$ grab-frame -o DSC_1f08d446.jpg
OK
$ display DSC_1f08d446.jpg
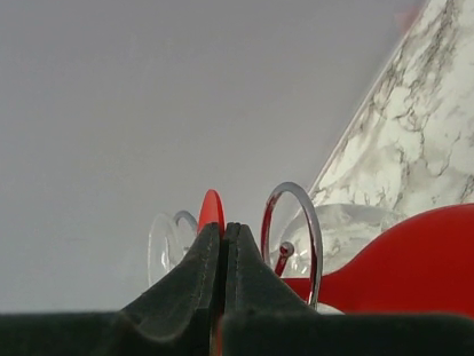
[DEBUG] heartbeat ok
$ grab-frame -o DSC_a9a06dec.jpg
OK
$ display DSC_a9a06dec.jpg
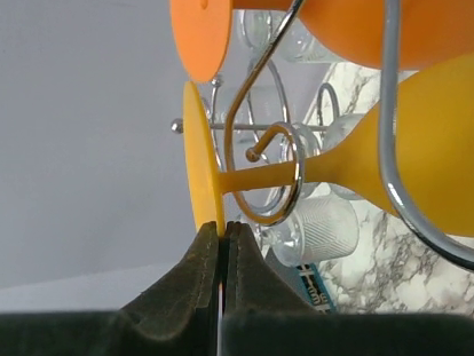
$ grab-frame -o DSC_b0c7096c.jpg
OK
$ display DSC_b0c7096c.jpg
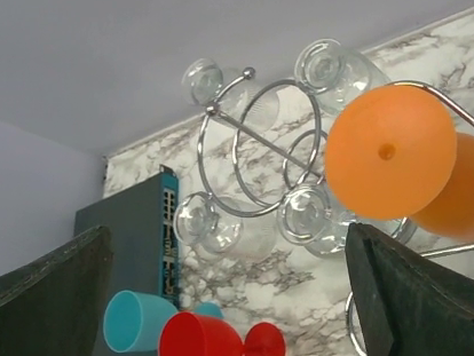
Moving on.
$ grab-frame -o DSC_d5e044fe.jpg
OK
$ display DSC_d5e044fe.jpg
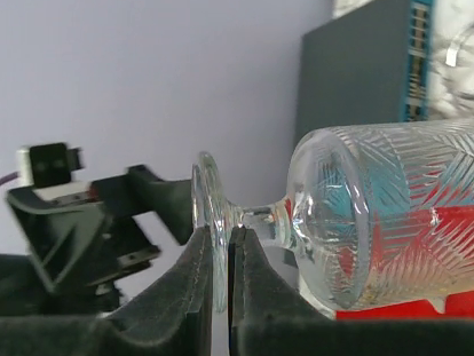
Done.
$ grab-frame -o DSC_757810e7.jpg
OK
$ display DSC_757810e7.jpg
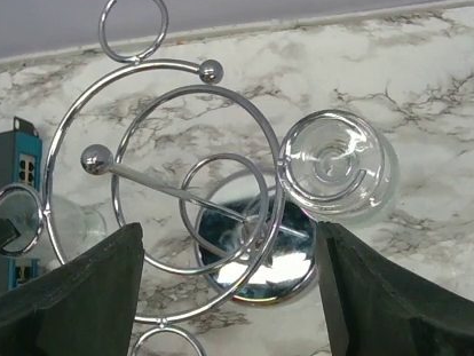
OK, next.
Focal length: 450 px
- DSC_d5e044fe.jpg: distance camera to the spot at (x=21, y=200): 36.3cm.
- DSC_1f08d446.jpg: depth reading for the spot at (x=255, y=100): 56.6cm.
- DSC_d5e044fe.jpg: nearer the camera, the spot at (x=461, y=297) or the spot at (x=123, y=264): The spot at (x=123, y=264).
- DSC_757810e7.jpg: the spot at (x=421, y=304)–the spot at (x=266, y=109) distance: 44.1cm.
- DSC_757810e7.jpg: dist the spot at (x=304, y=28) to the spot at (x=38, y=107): 37.3cm.
